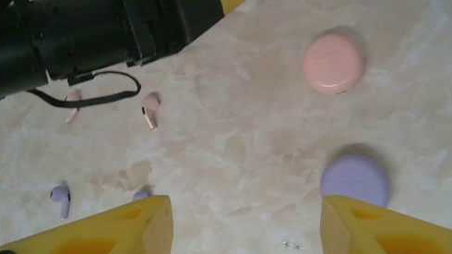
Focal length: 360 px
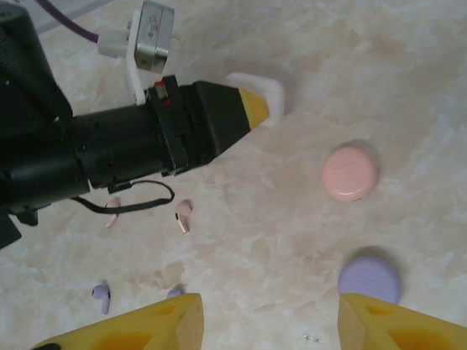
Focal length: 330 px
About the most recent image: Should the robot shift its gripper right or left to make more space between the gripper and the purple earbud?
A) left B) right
B
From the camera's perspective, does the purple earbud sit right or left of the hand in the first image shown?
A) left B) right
A
